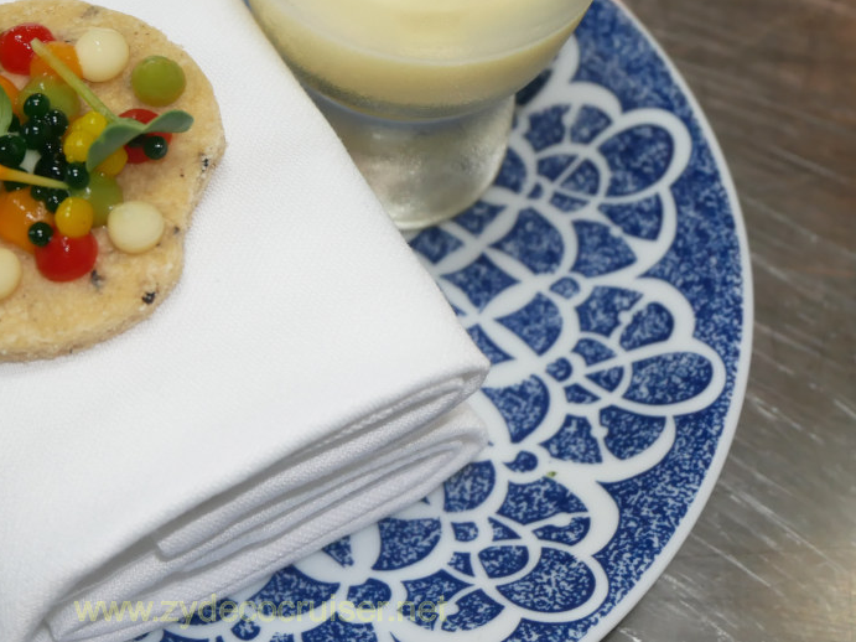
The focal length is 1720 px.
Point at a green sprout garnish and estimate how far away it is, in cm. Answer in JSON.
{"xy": [114, 122], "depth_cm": 25.7}
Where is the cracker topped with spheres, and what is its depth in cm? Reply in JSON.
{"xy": [30, 177], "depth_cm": 25.7}
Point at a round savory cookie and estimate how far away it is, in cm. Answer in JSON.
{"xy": [37, 293], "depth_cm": 25.8}
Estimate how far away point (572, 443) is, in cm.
30.1
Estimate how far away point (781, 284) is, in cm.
33.9
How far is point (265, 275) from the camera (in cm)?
26.5
